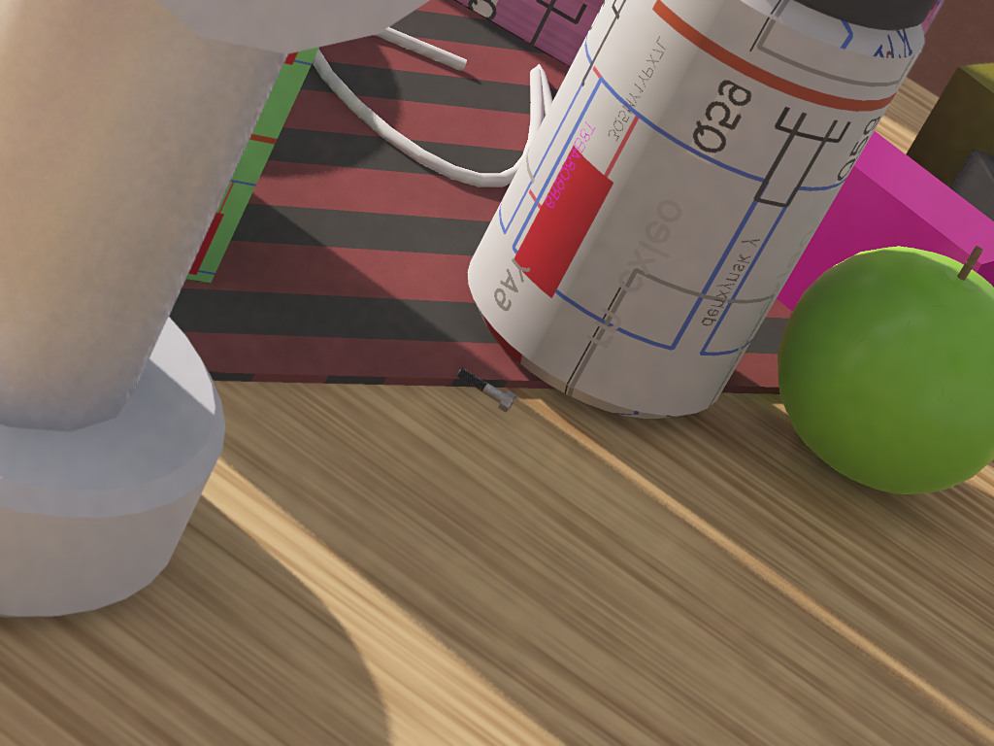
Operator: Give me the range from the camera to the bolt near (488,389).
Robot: Roughly 72.2 cm
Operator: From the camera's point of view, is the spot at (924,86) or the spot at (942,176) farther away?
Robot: The spot at (924,86)
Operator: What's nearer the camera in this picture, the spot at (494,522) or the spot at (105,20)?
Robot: The spot at (105,20)
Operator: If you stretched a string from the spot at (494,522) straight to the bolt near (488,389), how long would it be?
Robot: Roughly 5.3 cm
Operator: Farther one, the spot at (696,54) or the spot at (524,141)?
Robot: The spot at (524,141)
